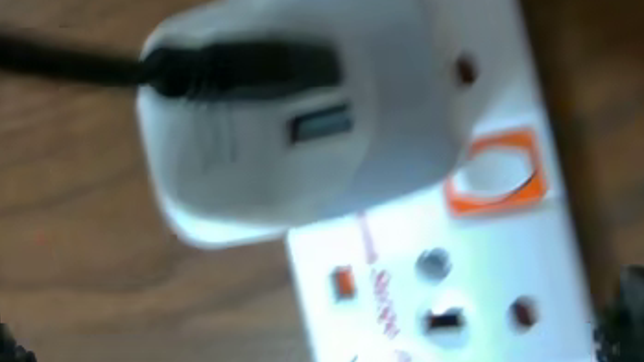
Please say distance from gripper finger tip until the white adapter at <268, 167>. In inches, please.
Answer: 1.3
